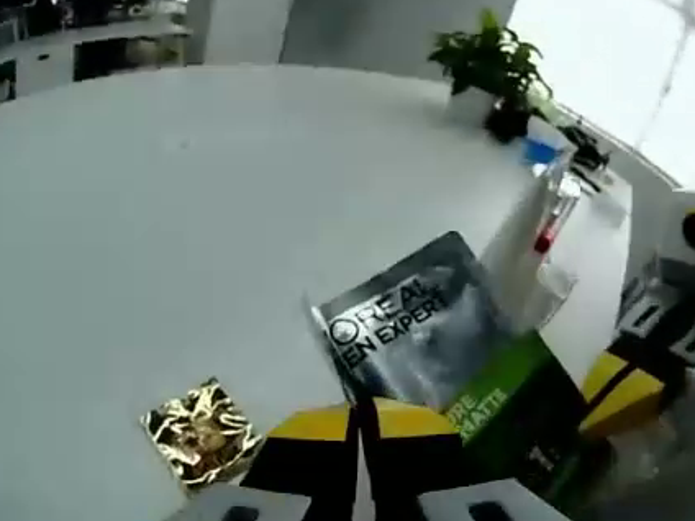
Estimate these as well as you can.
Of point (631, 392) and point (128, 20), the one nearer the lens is point (631, 392).
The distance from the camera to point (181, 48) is 1.93 m.
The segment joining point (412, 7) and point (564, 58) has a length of 1.20 m.
